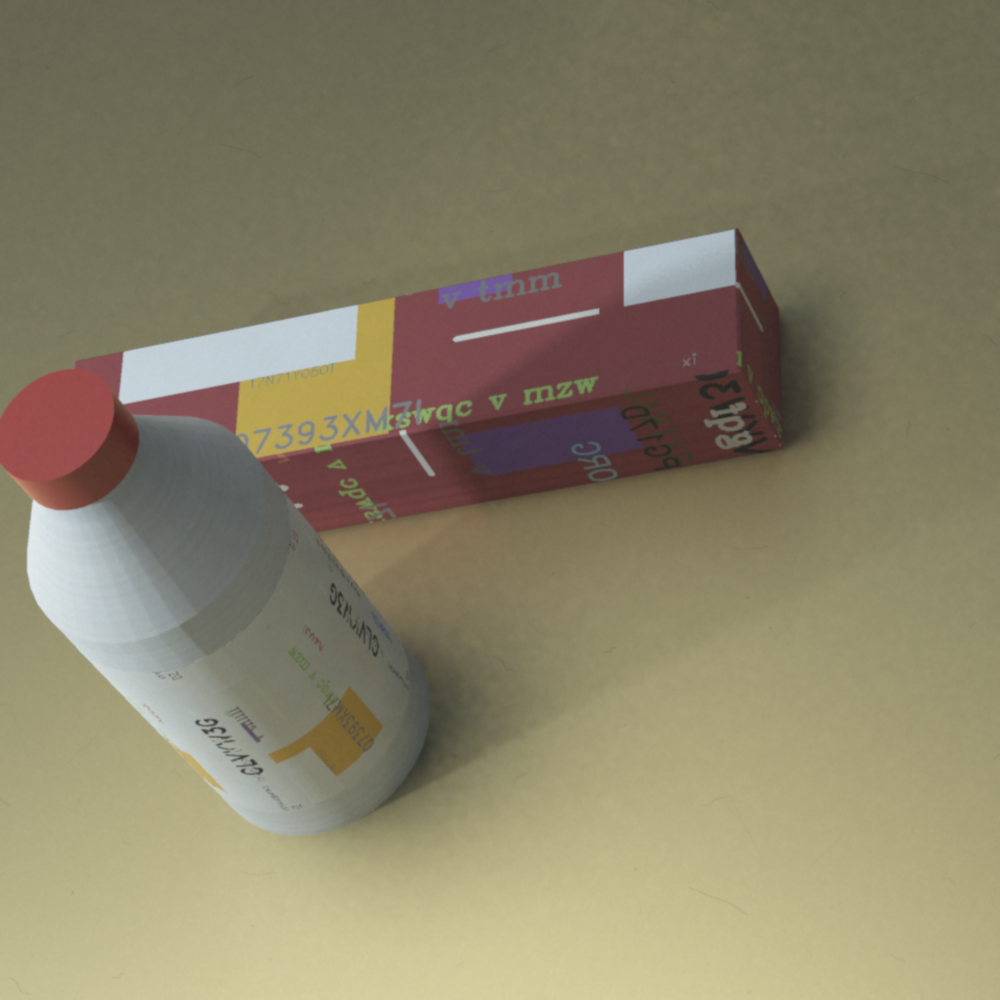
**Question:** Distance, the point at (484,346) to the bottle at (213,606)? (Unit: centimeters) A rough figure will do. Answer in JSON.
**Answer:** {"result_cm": 13}

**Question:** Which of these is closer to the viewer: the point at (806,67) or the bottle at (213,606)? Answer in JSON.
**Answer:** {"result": "bottle at (213,606)"}

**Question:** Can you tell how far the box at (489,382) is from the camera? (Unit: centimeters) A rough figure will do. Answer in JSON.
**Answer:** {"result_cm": 84}

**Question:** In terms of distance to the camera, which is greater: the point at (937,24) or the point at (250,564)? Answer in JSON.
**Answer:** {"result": "point at (937,24)"}

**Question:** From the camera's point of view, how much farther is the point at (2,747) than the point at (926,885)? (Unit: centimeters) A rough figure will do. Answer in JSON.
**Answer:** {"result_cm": 12}

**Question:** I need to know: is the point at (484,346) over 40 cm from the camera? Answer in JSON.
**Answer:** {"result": true}

